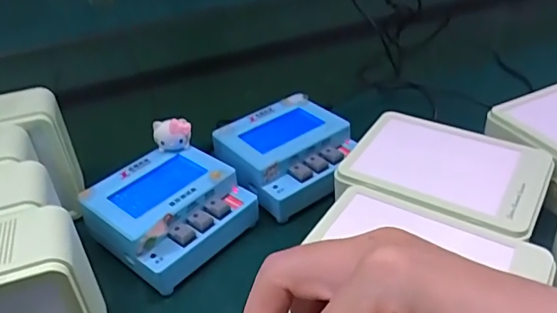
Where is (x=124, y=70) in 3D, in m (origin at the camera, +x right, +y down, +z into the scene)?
(-0.230, -0.128, 0.745)

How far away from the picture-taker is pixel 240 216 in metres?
0.39

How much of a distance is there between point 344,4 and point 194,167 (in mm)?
375

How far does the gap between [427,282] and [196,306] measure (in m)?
0.24

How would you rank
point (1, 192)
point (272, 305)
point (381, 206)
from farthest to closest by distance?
point (381, 206) → point (1, 192) → point (272, 305)

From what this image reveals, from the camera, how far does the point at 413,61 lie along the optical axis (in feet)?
2.60

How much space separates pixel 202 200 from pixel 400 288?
24.7 centimetres

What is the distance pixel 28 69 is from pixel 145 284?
521 millimetres

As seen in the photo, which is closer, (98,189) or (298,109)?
(98,189)

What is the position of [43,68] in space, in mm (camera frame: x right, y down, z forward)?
(-353, -133, 752)

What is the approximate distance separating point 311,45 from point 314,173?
0.38m

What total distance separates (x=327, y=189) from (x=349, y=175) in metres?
0.05

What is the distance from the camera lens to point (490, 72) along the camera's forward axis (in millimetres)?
654

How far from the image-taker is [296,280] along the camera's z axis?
17.9 centimetres

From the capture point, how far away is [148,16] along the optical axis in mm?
1181

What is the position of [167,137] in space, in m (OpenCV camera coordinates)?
(-0.091, -0.015, 0.411)

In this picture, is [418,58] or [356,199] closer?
[356,199]

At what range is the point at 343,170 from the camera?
376 millimetres

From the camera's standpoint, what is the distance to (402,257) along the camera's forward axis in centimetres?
15.9

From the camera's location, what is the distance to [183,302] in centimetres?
35.7

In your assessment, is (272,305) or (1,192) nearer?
(272,305)

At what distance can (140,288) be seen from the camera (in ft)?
1.19

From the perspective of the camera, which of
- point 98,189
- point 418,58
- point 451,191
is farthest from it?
point 418,58
